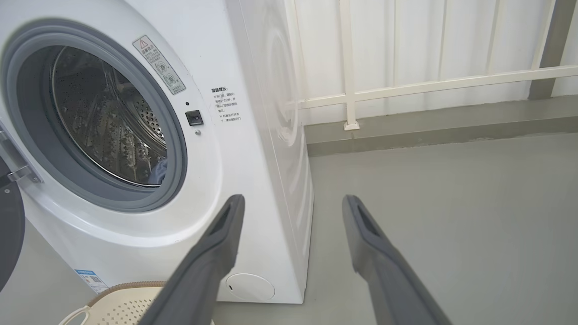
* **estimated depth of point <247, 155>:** 35.0 centimetres
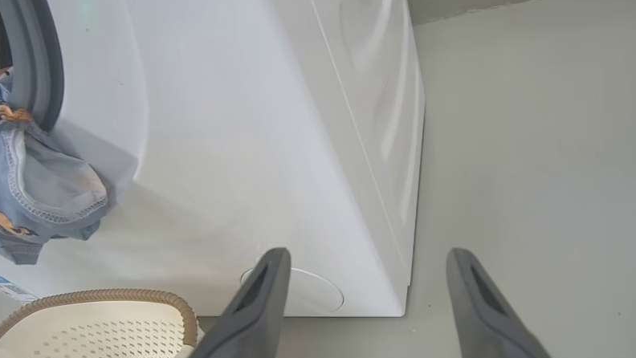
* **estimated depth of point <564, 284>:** 36.9 centimetres
